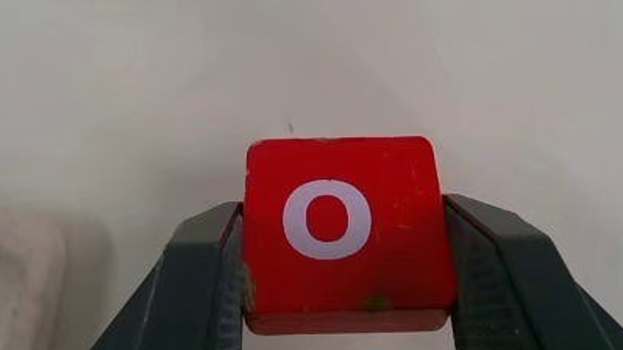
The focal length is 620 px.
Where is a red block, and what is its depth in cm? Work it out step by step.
Pixel: (344, 236)
Opposite edges: (346, 139), (351, 330)
Apparent size = sqrt((351 - 346)**2 + (330 - 139)**2) = 191 px
True size ~ 3.1 cm
Distance from the camera = focal length * true size / apparent size = 620 * 3.1 / 191 = 10.1 cm
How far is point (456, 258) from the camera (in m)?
0.09
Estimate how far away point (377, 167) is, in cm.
10.2
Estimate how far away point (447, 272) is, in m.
0.09
